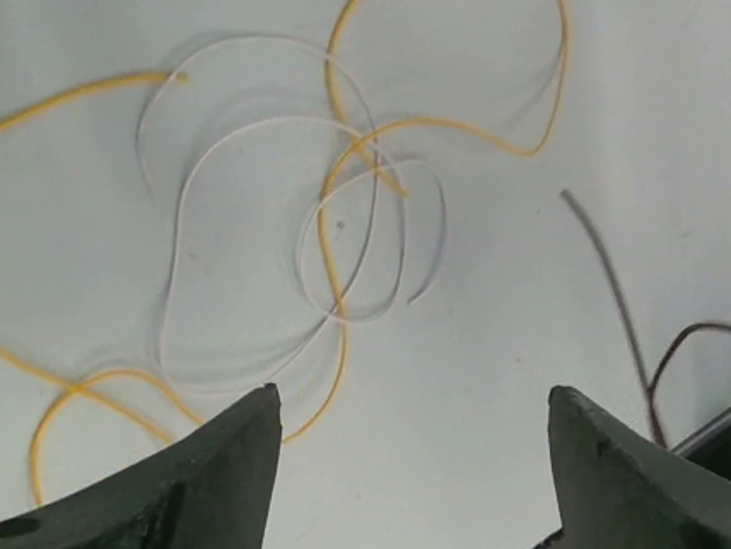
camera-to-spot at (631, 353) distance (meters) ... 0.444
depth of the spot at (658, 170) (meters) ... 0.427
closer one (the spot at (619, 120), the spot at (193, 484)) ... spot at (193, 484)
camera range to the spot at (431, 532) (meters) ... 0.378
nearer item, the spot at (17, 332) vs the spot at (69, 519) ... spot at (69, 519)
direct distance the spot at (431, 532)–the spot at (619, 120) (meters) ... 0.271
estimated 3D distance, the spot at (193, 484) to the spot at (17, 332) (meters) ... 0.196
